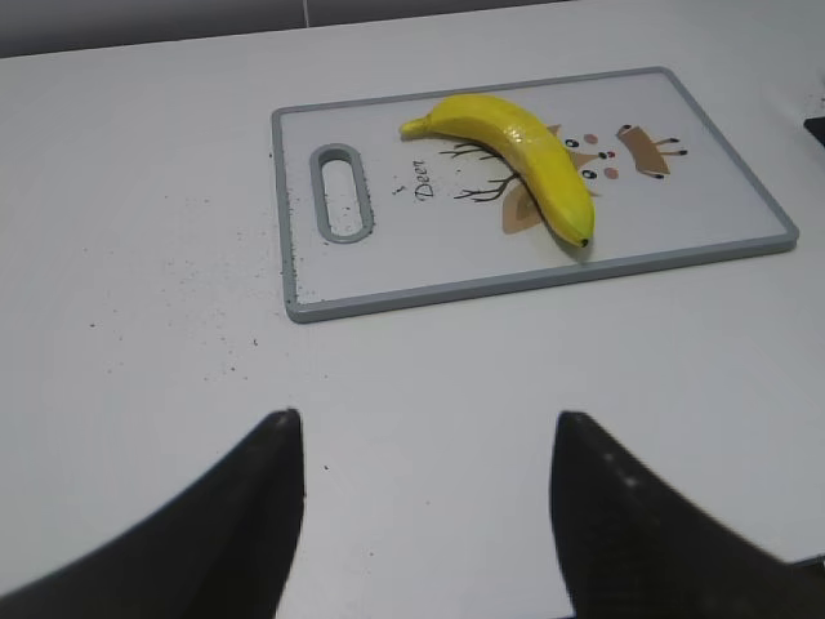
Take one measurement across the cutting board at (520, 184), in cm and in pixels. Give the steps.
Actual size ≈ 35.4 cm
Edge pixels: (278, 217), (737, 155)
Size in the image = √((737 - 278)² + (217 - 155)²) = 463 px
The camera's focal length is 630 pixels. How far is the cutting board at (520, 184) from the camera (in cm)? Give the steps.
Depth = focal length × actual size / size in the image = 630 × 35.4 / 463 = 48.2 cm
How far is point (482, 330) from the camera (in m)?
0.404
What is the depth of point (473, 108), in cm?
49.5
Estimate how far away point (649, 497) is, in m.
0.087
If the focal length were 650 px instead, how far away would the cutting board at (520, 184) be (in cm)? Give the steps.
Depth = focal length × actual size / size in the image = 650 × 35.4 / 463 = 49.7 cm
